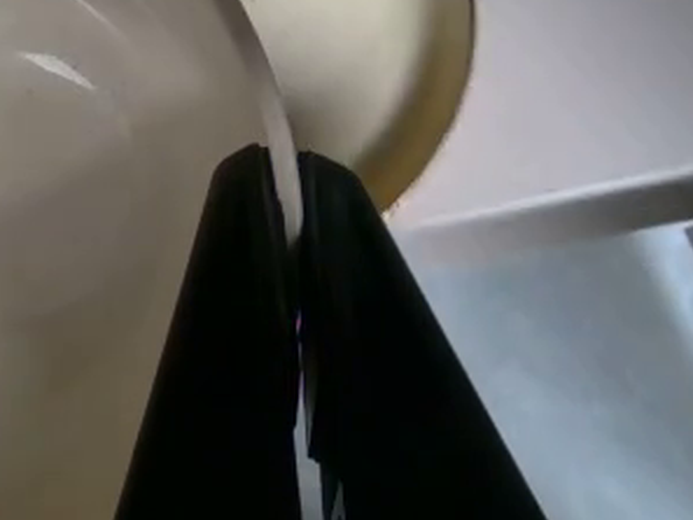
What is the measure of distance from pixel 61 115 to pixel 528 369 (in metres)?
0.54

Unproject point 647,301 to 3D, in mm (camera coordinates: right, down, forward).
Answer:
(229, 31, 641)

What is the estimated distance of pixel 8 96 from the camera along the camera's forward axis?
0.539 ft

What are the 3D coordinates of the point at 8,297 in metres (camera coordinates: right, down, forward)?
(-0.080, 0.009, 0.172)

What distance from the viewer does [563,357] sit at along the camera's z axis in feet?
2.12

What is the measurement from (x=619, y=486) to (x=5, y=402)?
568 mm

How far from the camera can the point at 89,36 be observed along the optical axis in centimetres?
15.5

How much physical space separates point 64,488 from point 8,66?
0.09m

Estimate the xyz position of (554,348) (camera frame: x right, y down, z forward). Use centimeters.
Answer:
(16.1, 6.9, 64.9)

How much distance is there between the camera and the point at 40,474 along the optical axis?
0.505 feet

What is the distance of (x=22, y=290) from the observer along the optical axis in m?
0.17

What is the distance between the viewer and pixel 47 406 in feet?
0.54

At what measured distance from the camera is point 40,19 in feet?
0.51

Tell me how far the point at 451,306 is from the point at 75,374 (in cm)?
51.4

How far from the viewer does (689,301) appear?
63.6 centimetres

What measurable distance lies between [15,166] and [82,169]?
1.7 centimetres

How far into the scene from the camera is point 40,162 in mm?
167
